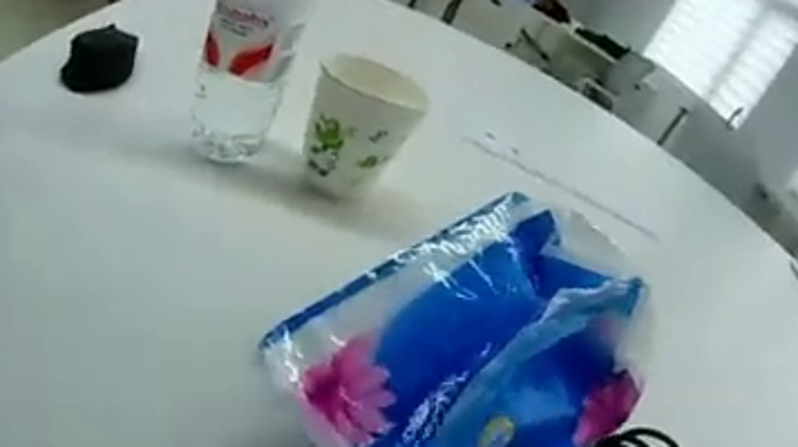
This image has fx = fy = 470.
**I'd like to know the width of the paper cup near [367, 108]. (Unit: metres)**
0.061 m

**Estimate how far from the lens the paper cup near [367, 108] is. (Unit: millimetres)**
258 mm

